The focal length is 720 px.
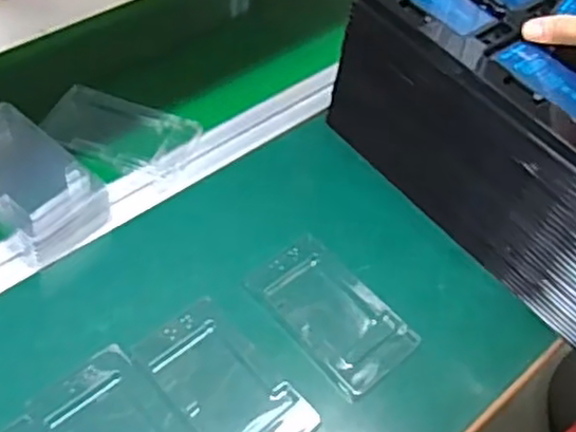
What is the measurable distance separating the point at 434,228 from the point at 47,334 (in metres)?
0.322

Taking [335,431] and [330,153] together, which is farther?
[330,153]

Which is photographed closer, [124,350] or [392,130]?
[124,350]

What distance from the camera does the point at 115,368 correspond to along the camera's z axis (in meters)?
0.511

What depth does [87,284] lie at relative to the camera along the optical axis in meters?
0.557

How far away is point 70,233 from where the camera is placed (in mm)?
570

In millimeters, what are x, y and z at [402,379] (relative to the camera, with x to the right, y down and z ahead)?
(85, 122, 544)

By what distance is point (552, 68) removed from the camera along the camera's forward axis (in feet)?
1.790

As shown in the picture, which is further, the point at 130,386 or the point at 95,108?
the point at 95,108

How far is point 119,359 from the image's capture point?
0.515 m

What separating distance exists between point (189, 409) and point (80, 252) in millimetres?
162

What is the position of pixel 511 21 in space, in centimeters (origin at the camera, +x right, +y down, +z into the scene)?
(17.9, -15.7, 57.9)

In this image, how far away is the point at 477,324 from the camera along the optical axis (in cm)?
57.6

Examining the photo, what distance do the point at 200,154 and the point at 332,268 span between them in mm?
163

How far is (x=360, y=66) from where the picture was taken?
0.618 metres

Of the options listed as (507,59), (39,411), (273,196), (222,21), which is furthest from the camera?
(222,21)

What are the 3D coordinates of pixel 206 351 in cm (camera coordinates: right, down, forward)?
(-5.9, 9.8, 52.8)

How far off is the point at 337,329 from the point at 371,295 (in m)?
0.042

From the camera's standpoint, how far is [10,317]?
540 mm

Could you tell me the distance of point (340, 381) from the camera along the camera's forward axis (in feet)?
1.742

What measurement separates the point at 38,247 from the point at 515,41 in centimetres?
40.1

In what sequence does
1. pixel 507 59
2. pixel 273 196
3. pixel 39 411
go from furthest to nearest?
1. pixel 273 196
2. pixel 507 59
3. pixel 39 411

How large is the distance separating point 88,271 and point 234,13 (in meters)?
0.640
